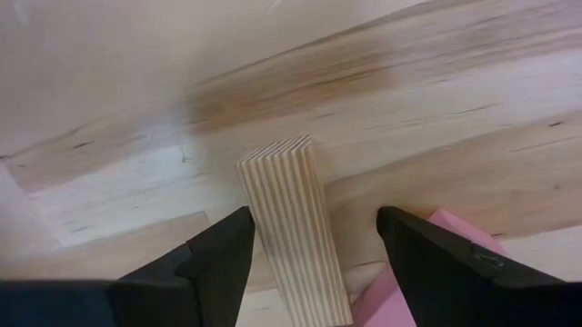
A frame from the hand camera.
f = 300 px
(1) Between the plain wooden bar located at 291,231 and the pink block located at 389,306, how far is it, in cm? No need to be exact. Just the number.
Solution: 4
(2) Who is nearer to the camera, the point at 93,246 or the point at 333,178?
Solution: point at 333,178
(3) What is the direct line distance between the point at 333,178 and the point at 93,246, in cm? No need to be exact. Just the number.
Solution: 10
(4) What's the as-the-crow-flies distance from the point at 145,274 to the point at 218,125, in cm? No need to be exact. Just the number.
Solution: 5
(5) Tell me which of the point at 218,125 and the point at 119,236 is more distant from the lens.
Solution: point at 119,236
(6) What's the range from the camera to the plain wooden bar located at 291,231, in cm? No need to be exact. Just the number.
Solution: 10
